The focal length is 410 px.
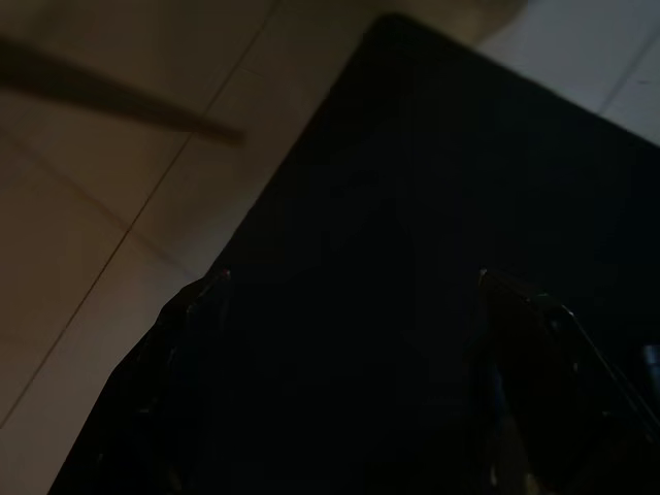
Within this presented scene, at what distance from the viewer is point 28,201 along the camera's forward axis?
82.8cm

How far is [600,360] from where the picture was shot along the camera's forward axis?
71 millimetres

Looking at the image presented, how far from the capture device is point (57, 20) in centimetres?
83.3

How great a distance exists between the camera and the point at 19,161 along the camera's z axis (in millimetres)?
828

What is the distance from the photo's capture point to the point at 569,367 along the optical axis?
71 millimetres

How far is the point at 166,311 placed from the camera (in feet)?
0.271

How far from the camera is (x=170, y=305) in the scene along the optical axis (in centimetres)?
8.4

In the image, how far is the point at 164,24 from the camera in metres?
0.829

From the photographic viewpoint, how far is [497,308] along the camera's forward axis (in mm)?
98
